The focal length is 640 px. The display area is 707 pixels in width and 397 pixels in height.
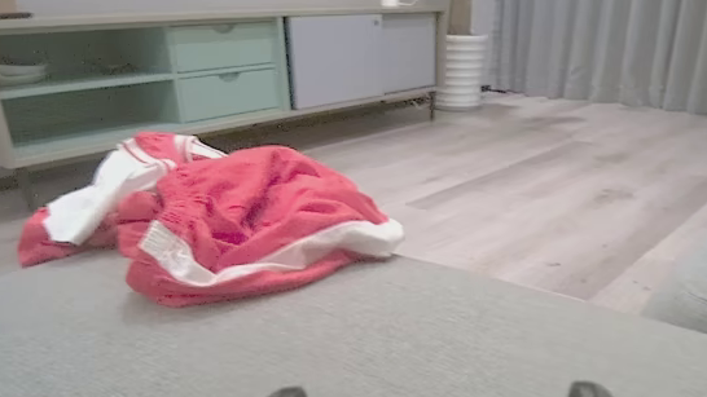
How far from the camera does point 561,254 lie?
1.554 metres

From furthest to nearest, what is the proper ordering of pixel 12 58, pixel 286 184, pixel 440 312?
1. pixel 12 58
2. pixel 286 184
3. pixel 440 312

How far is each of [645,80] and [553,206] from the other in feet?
7.098

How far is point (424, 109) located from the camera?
3.604 m

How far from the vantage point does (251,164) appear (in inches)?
21.90

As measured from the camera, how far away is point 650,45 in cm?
363.8

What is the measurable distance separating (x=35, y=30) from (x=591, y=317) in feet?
6.315

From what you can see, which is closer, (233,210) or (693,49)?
(233,210)

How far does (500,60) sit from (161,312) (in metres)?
4.102

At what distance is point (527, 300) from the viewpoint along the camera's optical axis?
436 mm

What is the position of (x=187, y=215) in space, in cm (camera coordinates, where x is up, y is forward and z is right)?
(-1.3, 44.8, -11.0)

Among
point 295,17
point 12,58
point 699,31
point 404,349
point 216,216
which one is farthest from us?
point 699,31

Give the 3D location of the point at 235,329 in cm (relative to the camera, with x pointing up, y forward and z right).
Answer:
(-8.0, 39.3, -7.3)

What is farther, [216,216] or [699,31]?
[699,31]

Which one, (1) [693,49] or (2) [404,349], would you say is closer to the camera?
(2) [404,349]

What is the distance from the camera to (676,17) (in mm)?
3523

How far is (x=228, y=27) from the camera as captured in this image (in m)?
2.377

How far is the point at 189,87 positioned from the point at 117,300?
193.4 cm

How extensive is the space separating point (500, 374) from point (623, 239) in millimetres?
1451

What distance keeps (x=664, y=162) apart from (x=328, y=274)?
7.567 feet

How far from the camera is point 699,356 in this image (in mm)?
340

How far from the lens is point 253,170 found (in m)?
0.553

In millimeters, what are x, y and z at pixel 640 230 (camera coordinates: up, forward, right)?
(-78, 1681, 773)
